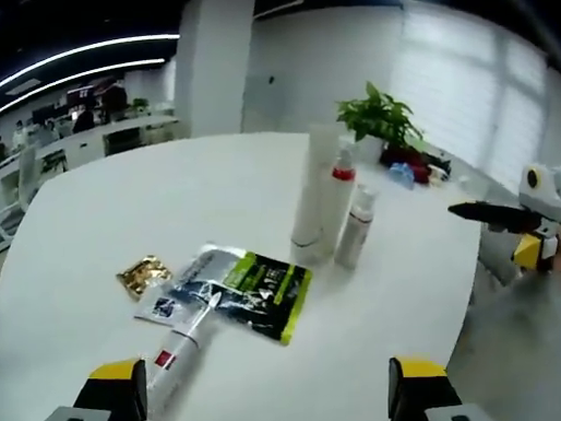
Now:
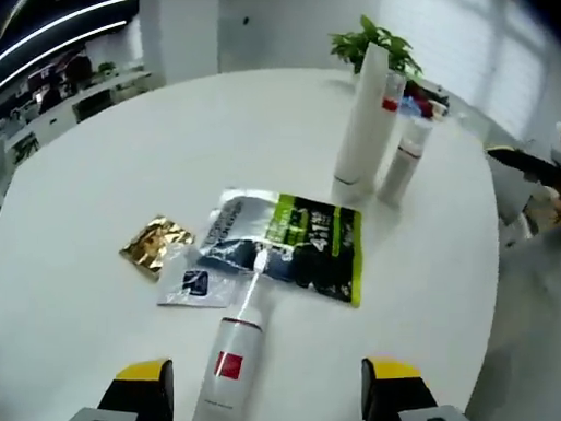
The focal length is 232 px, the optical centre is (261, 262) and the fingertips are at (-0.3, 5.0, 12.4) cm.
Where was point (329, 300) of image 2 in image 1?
[261, 336]
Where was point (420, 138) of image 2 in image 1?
[368, 204]
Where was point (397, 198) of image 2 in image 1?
[352, 260]
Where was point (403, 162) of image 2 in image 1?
[353, 227]
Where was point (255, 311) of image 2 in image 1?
[196, 330]
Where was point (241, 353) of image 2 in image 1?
[175, 354]
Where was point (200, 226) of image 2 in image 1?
[178, 268]
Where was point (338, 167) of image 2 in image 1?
[294, 231]
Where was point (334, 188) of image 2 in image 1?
[292, 249]
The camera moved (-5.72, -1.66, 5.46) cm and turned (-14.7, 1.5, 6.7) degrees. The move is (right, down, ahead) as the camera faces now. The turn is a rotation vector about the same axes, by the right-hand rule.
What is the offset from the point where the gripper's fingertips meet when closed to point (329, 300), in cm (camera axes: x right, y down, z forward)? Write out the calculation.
Match in image 1: (261, 336)
Lens distortion: small
Corrected for the turn = (261, 336) rotated by (14.7, -1.5, -6.7) degrees = (260, 274)
Parallax in x = 260 − 329 = -69 px
Pixels from centre = 260 − 261 = -1 px
Depth = (focal length × move right − pixels from centre × move ahead) ÷ parallax = (232 × (-5.72) − (-1) × 5.46) ÷ (-69) = (-1327.04 − (-5.46)) ÷ (-69) = -1321.58 ÷ (-69) = 19.2 cm
Right of the camera ≈ 5.8 cm
Down from the camera ≈ 3.2 cm
From the fingertips = (right, down, depth) − fingertips = (5.8, 3.2, 19.2) − (-0.3, 5.0, 12.4) = (6.1, -1.8, 6.8) cm
Between the fingers? no
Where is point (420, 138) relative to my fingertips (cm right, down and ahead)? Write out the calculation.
Match in image 1: (368, 204)
Lens distortion: too large to triangulate
Depth by eye ≈ 17.5 cm
Right of the camera ≈ 17.0 cm
Down from the camera ≈ -13.2 cm
From the fingertips = (right, down, depth) − fingertips = (17.0, -13.2, 17.5) − (-0.3, 5.0, 12.4) = (17.3, -18.2, 5.1) cm
Between the fingers? no
